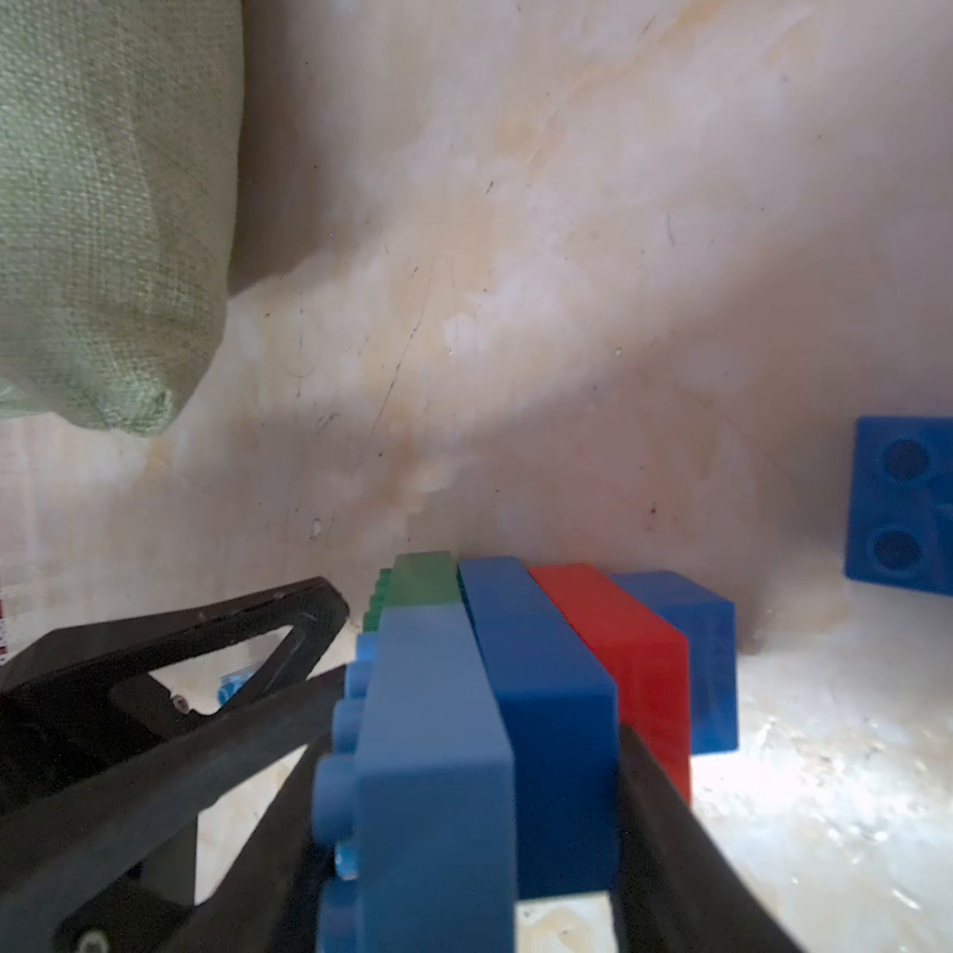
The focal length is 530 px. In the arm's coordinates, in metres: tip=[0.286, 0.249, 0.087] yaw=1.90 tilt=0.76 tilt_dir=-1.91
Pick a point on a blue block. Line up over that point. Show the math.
Blue block: at (546, 685)
Going straight down, the gripper lands at: (633, 648)
Error right in the image ~ 0.016 m, after correcting for the viewing angle (in raw pixels, the point is left of the landing spot)
Error up in the image ~ 0.020 m, after correcting for the viewing angle (in raw pixels, the point is below the landing spot)
Image right, in the arm's axes = (cos(yaw), sin(yaw)) = (cos(1.90), sin(1.90)) = (-0.323, 0.946)
Image up, in the arm's axes = (-sin(yaw), cos(yaw)) = (-0.946, -0.323)
Move = error right * image right + error up * image up = 0.016 * (-0.323, 0.946) + 0.020 * (-0.946, -0.323) = (-0.024, 0.009) m
Target = tip + move = (0.286, 0.249) + (-0.024, 0.009) = (0.262, 0.258) m
Distance to move = sqrt((-0.024)**2 + 0.009**2) = 0.026 m
Already lined up (within 0.02 m)? 0.026 >= 0.02, so no
